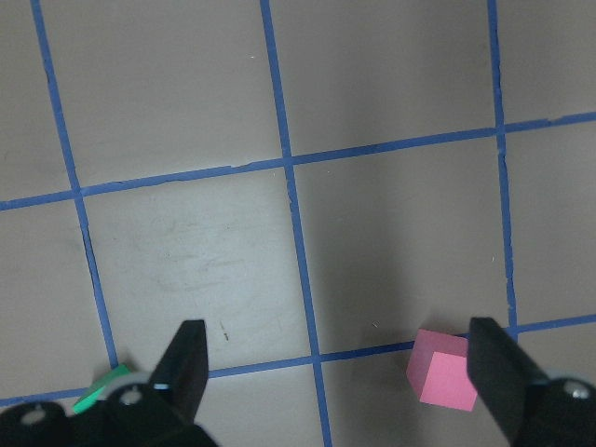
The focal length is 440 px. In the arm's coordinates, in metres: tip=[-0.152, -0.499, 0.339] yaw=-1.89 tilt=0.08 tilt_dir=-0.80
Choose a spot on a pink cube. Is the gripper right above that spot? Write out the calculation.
Pink cube: pixel (438, 374)
Spot straight below the gripper: (311, 216)
Error right in the image ≈ 0.131 m
Error up in the image ≈ -0.166 m
Image right, in the arm's axes = (cos(yaw), sin(yaw)) = (cos(-1.89), sin(-1.89)) = (-0.314, -0.949)
Image up, in the arm's axes = (-sin(yaw), cos(yaw)) = (0.949, -0.314)
Move = error right × image right + error up × image up = 0.131 × (-0.314, -0.949) + (-0.166) × (0.949, -0.314) = (-0.199, -0.072) m
Goal = tip + move = (-0.152, -0.499) + (-0.199, -0.072) = (-0.351, -0.571) m
Length of the move = √((-0.199)² + (-0.072)²) = 0.212 m
Lined up (within 0.02 m)? 0.212 ≥ 0.02, so no
